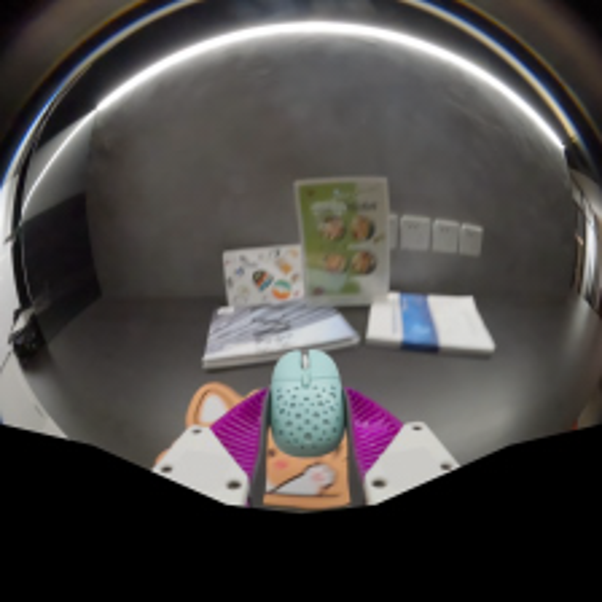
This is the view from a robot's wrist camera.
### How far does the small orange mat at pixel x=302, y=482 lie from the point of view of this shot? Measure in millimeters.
210 mm

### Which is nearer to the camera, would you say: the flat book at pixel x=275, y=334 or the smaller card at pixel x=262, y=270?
the flat book

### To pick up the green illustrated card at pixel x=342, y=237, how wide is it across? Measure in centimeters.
20.6 cm

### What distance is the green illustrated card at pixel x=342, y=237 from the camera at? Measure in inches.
20.9 in

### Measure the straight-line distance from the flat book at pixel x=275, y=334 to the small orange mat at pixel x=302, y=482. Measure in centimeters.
31.5 cm

